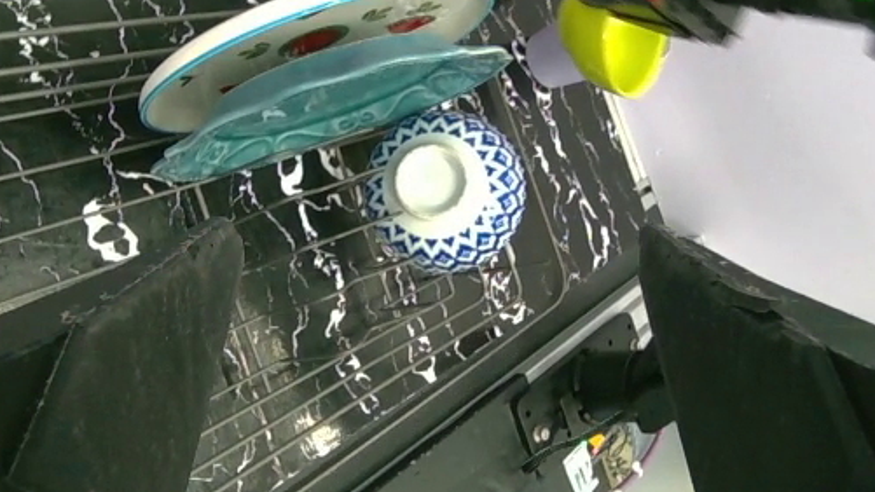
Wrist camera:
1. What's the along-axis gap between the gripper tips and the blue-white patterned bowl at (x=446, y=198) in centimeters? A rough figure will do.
Around 17 centimetres.
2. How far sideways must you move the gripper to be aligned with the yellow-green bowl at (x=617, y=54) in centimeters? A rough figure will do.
12 centimetres right.
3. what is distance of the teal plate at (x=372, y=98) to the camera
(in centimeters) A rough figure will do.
Around 39 centimetres.
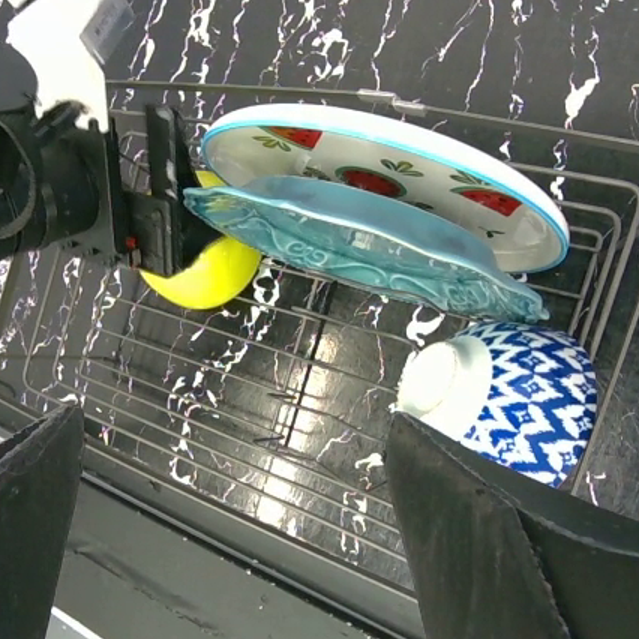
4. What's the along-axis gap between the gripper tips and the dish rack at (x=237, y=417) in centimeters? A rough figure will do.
Around 18 centimetres.
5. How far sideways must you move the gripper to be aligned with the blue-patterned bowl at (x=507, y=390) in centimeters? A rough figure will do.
13 centimetres right.
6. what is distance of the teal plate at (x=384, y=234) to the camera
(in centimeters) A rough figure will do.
Around 23 centimetres.
